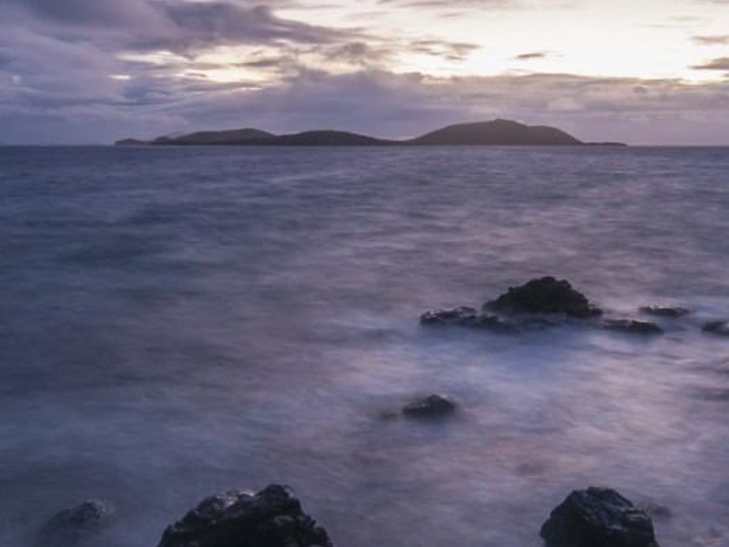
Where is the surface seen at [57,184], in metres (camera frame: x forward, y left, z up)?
(51.20, 19.27, 5.62)

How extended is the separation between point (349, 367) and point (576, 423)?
401 centimetres

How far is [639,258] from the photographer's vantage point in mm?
23671

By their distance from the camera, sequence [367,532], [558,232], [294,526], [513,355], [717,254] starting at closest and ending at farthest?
[294,526]
[367,532]
[513,355]
[717,254]
[558,232]

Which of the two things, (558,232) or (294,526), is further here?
(558,232)

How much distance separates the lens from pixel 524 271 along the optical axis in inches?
878

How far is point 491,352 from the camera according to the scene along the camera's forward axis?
13.6 metres

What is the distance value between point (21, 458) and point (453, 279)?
1318 centimetres

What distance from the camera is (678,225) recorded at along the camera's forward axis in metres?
31.4

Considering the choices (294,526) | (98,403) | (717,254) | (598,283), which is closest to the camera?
(294,526)

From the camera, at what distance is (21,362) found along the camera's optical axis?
43.8 feet

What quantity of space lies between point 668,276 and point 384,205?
67.1 ft

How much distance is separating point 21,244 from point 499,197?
28320 mm

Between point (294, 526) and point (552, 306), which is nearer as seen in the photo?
point (294, 526)

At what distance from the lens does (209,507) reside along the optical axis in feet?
22.8

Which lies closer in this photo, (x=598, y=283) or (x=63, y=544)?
(x=63, y=544)

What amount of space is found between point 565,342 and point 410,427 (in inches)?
192

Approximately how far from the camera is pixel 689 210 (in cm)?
3769

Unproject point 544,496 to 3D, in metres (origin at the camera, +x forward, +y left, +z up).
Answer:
(8.44, -1.89, -2.32)

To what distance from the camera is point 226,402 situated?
11454 millimetres

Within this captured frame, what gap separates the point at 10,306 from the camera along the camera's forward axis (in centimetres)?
1724

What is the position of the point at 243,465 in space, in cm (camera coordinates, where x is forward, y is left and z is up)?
(940, 138, -219)

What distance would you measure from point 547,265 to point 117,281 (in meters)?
11.9
